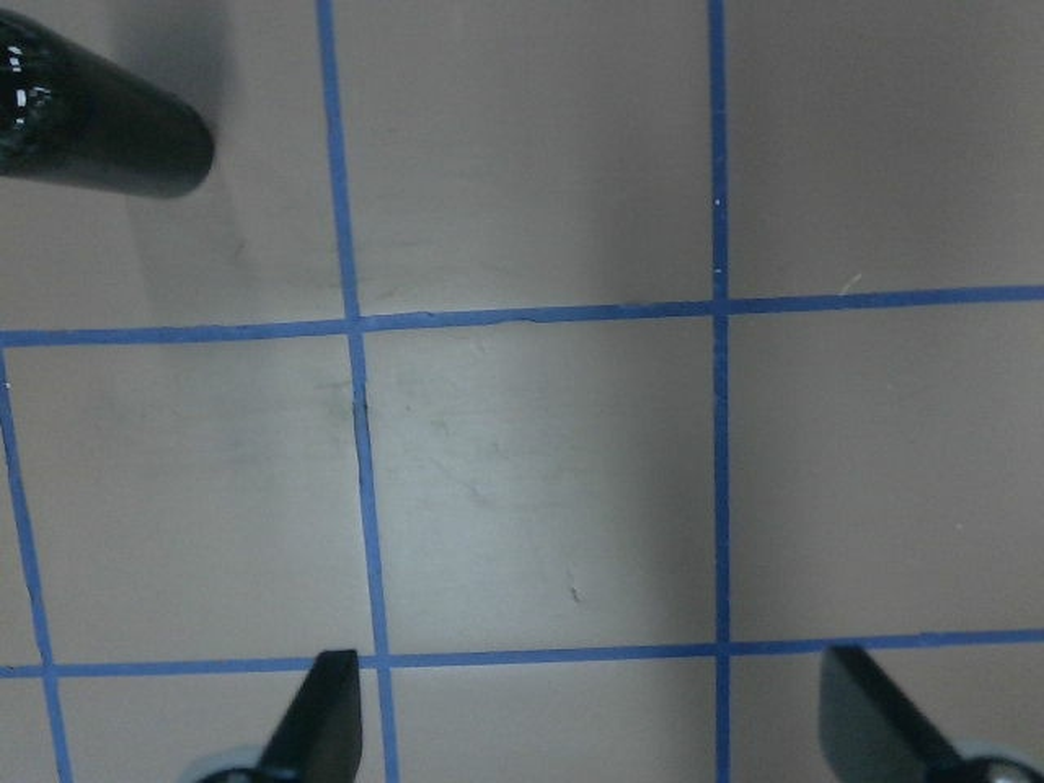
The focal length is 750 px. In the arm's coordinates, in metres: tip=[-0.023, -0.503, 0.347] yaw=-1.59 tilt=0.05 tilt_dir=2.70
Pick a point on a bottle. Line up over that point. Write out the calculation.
Bottle: at (82, 123)
Going straight down, the gripper lands at: (555, 402)
Error right in the image: about -0.223 m
Error up in the image: about 0.156 m
Image right, in the arm's axes = (cos(yaw), sin(yaw)) = (cos(-1.59), sin(-1.59)) = (-0.019, -1.000)
Image up, in the arm's axes = (-sin(yaw), cos(yaw)) = (1.000, -0.019)
Move = error right * image right + error up * image up = -0.223 * (-0.019, -1.000) + 0.156 * (1.000, -0.019) = (0.160, 0.220) m
New position = tip + move = (-0.023, -0.503) + (0.160, 0.220) = (0.137, -0.283) m
Length of the move = sqrt(0.160^2 + 0.220^2) = 0.272 m
Lined up to begin with (within 0.02 m)? 0.272 >= 0.02, so no
